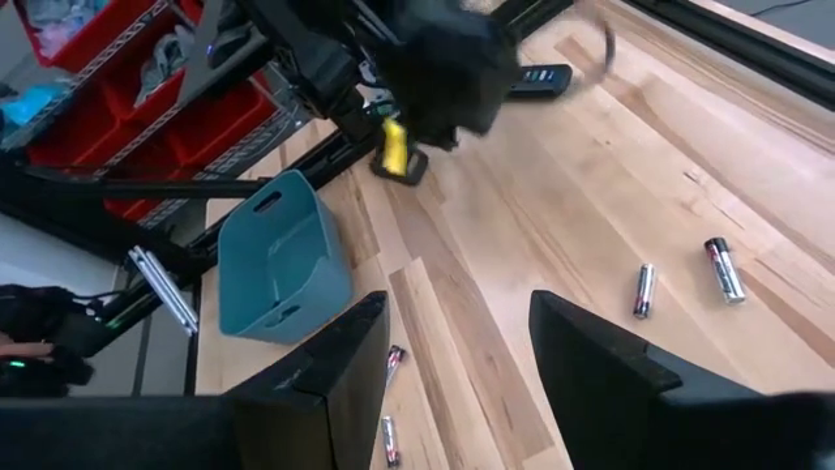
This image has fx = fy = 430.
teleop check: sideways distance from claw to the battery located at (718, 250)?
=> Right 21.2 centimeters.
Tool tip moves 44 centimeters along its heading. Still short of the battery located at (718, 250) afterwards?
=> No.
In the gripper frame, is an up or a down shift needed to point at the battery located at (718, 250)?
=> Down.
